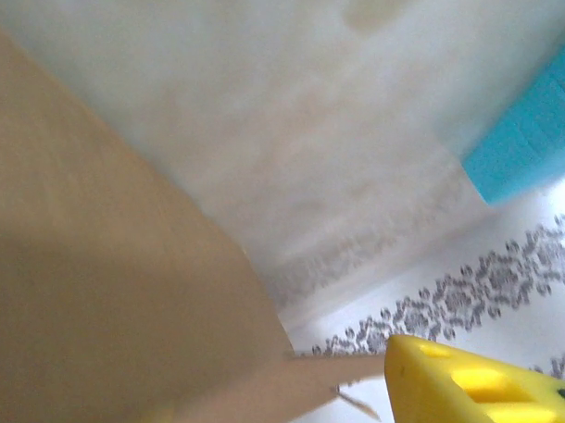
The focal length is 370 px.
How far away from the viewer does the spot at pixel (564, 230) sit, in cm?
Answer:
It's 41.8 cm away.
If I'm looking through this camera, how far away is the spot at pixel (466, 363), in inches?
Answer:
Its depth is about 2.9 in.
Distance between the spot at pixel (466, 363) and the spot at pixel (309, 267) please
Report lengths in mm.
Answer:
My estimate is 186 mm.
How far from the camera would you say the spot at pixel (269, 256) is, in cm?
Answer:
Somewhere near 19.8 cm.
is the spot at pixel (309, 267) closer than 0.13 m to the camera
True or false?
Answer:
False
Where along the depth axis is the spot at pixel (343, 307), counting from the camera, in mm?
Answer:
Roughly 526 mm from the viewpoint.
